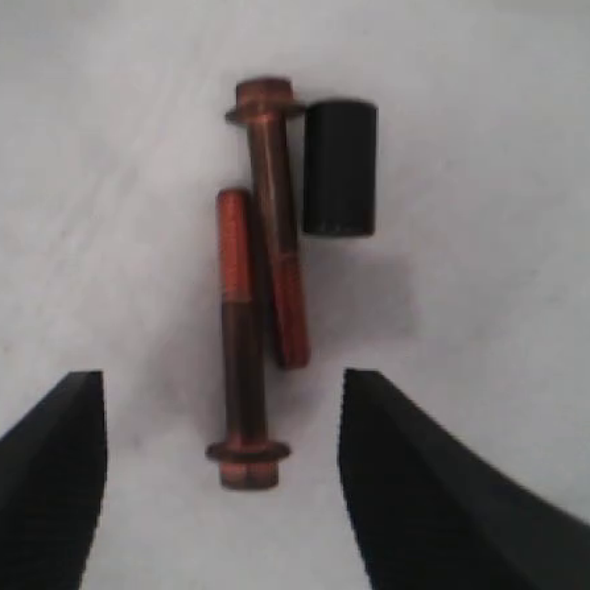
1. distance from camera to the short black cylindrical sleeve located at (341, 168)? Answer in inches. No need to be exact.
around 6 in
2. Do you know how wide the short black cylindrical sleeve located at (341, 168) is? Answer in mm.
around 17 mm
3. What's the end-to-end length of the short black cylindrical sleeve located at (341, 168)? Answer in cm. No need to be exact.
around 3 cm
